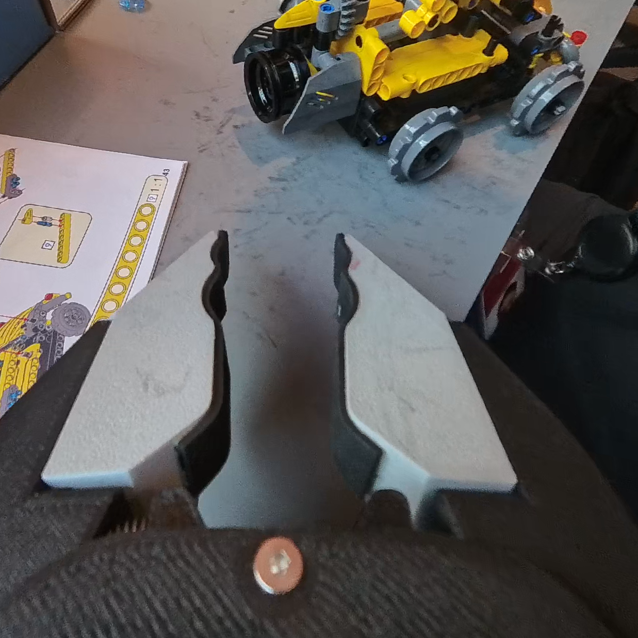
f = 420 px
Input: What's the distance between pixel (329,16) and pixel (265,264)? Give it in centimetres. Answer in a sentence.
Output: A string stretched from pixel (329,16) to pixel (265,264) would measure 10.3 centimetres.
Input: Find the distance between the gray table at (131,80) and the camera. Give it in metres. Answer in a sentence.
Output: Measured from the camera, the gray table at (131,80) is 0.208 metres away.
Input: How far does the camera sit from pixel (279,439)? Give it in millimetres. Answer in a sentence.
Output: Pixel (279,439) lies at roughly 153 millimetres from the camera.
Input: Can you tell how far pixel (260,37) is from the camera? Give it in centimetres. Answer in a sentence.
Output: Pixel (260,37) has a depth from the camera of 17.9 centimetres.
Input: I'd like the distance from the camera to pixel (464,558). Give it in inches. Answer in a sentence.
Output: Pixel (464,558) appears at a camera distance of 2.2 inches.
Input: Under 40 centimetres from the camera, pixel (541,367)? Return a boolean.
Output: true
